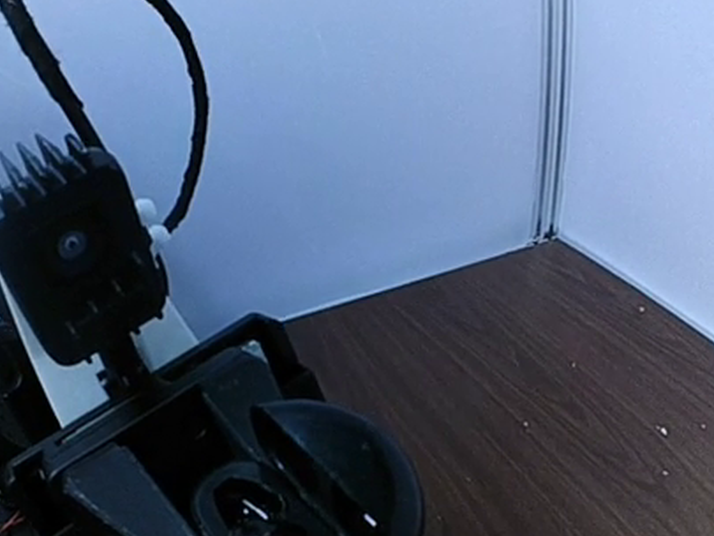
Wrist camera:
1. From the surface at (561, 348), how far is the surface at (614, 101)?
34.2cm
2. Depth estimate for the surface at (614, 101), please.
73.0cm
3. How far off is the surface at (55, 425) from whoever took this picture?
25.5cm
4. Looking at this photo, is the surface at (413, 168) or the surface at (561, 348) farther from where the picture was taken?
the surface at (413, 168)
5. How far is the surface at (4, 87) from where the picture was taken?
50.1cm
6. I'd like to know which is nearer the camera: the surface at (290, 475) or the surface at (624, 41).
the surface at (290, 475)
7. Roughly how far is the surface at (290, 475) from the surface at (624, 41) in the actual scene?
74.7cm
